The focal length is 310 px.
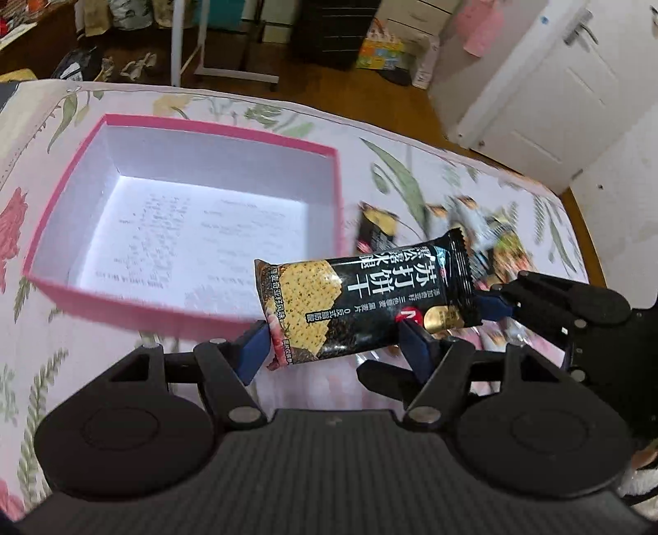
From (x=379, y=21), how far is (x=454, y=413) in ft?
6.158

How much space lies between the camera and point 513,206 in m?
0.571

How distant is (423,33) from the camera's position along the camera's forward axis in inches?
54.99

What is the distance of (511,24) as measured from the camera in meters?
0.890

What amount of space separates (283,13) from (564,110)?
1530 millimetres

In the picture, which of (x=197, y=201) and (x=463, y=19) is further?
(x=463, y=19)

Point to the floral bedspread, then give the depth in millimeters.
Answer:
(411,164), 526 millimeters

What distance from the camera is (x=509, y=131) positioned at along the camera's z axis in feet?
4.241

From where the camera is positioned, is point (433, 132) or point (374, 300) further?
point (433, 132)

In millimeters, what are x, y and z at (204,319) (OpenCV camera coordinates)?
(-96, 48, 211)

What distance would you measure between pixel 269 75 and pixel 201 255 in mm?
1128

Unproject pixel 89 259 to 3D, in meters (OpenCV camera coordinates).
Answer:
(-0.285, 0.006, 0.275)

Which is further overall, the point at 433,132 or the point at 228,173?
the point at 433,132

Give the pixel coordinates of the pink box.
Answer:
[54, 197]

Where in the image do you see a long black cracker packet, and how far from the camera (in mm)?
(365,307), 159 mm

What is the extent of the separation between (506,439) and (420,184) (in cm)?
49.9

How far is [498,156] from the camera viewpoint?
1.452 m

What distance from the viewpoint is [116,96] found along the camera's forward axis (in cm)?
41.5

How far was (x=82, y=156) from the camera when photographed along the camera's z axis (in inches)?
9.04

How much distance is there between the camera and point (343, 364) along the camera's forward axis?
1.080 ft

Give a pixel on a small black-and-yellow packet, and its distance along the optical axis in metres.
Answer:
(376, 226), 0.418 metres
